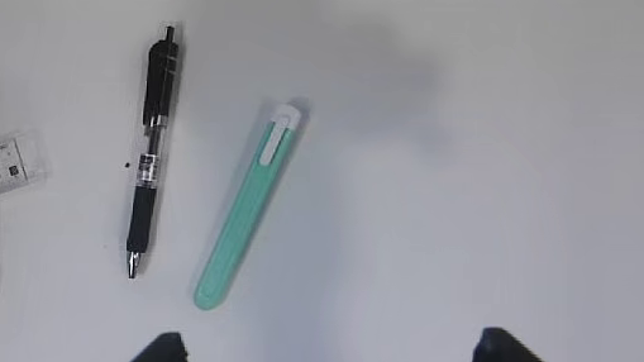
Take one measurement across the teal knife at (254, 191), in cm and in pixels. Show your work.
Actual size ≈ 12.7 cm
Edges: (204, 309), (292, 106)
Size in the image = √((292 − 204)² + (309 − 106)²) = 221 px
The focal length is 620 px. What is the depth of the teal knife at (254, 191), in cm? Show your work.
Depth = focal length × actual size ÷ size in the image = 620 × 12.7 ÷ 221 = 35.6 cm
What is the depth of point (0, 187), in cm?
36.9
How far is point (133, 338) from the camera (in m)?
0.371
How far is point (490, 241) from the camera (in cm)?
34.9
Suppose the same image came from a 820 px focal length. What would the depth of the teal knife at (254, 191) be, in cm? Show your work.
Depth = focal length × actual size ÷ size in the image = 820 × 12.7 ÷ 221 = 47.1 cm
